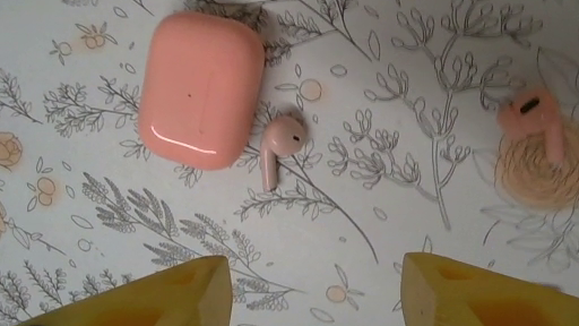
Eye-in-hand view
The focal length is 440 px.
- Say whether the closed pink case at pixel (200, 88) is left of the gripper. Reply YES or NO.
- YES
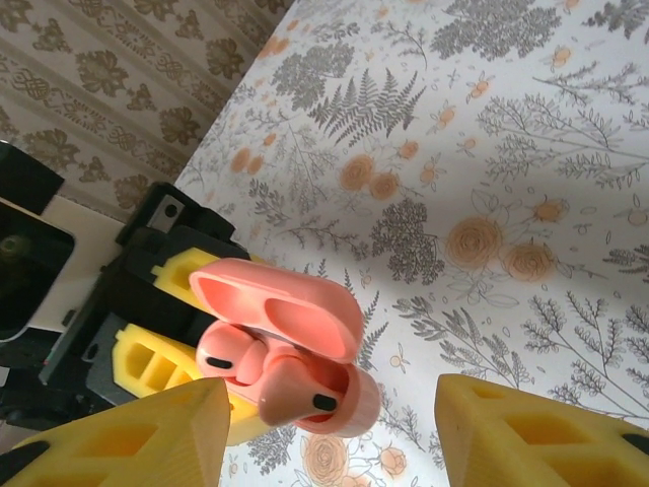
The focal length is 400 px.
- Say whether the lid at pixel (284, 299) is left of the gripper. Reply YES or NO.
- YES
